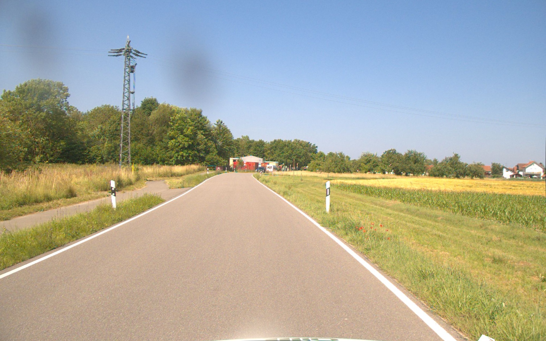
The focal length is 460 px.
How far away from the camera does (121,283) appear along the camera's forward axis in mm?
6143

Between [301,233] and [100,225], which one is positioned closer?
[301,233]

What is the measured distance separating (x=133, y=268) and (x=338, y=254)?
3595 millimetres

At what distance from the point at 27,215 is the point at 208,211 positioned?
619 cm

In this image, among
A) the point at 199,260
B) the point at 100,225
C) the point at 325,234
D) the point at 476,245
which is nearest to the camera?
the point at 199,260

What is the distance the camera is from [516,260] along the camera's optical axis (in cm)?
1192

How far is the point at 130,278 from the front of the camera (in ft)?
21.0

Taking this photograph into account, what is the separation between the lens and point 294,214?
15.8 metres

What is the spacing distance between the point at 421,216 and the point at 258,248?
16.6m

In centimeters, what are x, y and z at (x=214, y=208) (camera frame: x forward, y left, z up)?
(1752, 242, -147)

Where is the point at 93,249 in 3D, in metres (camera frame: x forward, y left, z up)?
(8.72, 3.48, -1.49)

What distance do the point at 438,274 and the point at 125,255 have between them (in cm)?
524

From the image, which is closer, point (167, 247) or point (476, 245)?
point (167, 247)

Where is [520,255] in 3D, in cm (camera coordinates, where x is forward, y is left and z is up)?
(1279, -678, -232)

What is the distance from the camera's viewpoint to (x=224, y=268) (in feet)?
23.2

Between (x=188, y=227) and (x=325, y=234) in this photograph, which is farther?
(x=188, y=227)

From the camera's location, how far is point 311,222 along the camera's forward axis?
44.4 feet

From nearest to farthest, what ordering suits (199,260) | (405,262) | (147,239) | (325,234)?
(405,262), (199,260), (147,239), (325,234)

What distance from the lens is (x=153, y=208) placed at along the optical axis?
1725 centimetres

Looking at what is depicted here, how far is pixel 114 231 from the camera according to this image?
11.1m

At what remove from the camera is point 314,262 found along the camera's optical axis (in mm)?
7488

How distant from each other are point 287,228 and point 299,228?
340 mm

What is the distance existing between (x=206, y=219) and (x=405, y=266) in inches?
319
